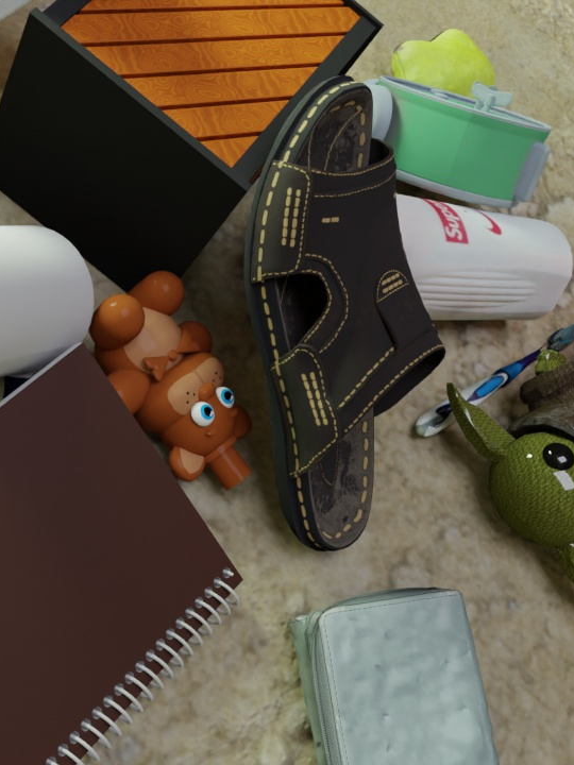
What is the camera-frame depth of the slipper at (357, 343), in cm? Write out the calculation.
Edges: (294, 109), (360, 532)
True span across the view ≈ 23.4 cm
Apparent span = √((360 - 294)² + (532 - 109)²) = 428 px
Focal length ≈ 980 px
Depth = focal length · true span / apparent span = 980 · 23.4 / 428 = 53.6 cm
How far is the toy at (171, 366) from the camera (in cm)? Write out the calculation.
Edges: (122, 293), (230, 489)
True span across the view ≈ 12.9 cm
Apparent span = √((230 - 122)² + (489 - 293)²) = 224 px
Depth = focal length · true span / apparent span = 980 · 12.9 / 224 = 56.4 cm
